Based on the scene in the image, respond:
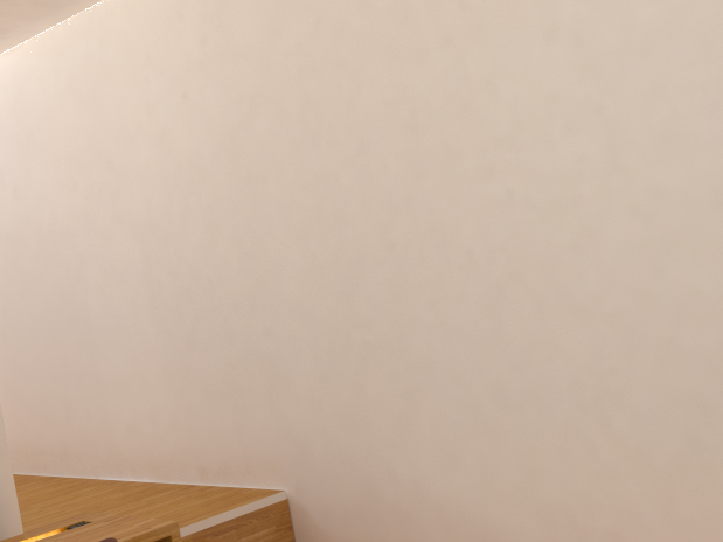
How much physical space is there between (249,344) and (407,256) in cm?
137

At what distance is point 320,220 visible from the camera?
542cm

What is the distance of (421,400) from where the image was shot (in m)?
5.08

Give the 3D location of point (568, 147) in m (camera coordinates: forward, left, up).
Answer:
(4.33, -0.85, 0.51)

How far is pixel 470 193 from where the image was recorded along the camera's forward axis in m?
4.71

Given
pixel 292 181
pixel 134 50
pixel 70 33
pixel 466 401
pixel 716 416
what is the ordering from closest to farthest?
pixel 716 416 → pixel 466 401 → pixel 292 181 → pixel 134 50 → pixel 70 33

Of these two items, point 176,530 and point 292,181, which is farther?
point 292,181

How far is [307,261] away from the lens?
5527 millimetres

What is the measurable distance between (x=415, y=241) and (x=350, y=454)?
1.26m

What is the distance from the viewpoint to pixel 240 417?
6115 mm

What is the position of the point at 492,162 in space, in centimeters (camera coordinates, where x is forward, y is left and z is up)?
(460, -58, 48)

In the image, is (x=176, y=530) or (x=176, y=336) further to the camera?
(x=176, y=336)

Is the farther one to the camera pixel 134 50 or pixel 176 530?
pixel 134 50

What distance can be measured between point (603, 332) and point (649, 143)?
2.62ft

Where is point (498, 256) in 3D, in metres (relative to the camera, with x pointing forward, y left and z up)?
(4.65, -0.61, 0.06)

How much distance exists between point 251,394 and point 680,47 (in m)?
3.17

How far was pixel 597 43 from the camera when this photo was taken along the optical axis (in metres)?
4.18

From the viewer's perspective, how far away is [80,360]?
7348 mm

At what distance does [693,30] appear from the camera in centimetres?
390

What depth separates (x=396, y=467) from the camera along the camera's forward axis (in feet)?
17.3

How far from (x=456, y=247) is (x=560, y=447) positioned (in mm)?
1015

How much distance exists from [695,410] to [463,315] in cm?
116

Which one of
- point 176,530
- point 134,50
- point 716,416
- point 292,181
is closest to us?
point 716,416
